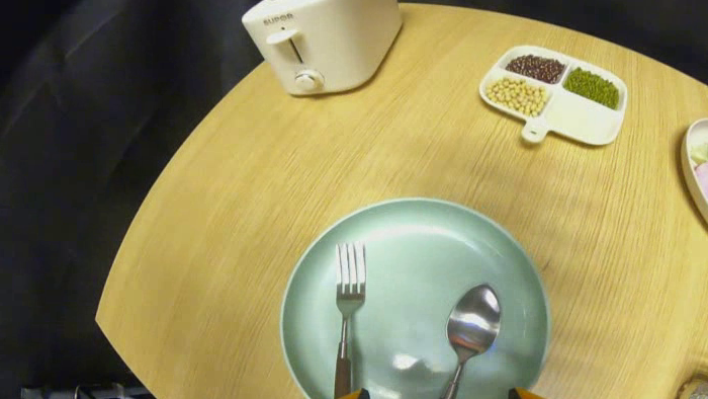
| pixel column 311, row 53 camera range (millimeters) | 369 |
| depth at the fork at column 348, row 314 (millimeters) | 267 |
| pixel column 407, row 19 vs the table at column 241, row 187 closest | table at column 241, row 187 |
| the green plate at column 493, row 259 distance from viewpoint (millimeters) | 251 |
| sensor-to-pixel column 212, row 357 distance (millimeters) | 305 |
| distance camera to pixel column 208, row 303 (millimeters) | 339 |
